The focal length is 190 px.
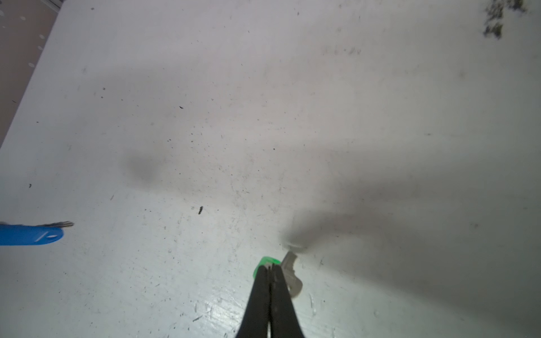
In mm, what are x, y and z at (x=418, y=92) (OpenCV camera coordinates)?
(120, -55, 153)

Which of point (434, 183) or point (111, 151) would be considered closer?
point (434, 183)

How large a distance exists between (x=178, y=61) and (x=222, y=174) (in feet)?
0.60

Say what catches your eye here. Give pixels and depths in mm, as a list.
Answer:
- white table [205, 117]: 228 mm
- green key [291, 276]: 154 mm

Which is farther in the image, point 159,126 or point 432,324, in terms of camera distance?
point 159,126

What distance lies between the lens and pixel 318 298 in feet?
0.48

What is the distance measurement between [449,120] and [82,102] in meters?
0.52

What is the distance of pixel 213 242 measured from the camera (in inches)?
7.35

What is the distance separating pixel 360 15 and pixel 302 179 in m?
0.16

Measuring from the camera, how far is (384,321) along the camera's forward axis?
129 millimetres

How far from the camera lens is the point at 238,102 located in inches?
8.47

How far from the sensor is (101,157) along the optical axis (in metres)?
0.28

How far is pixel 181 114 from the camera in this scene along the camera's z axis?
0.800ft

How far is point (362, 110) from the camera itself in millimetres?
165

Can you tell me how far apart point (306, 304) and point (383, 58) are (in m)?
0.20

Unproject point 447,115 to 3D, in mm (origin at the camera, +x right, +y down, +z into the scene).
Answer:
(133, -36, 143)

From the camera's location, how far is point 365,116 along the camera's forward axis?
0.16 meters

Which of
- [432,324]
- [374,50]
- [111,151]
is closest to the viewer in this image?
[432,324]
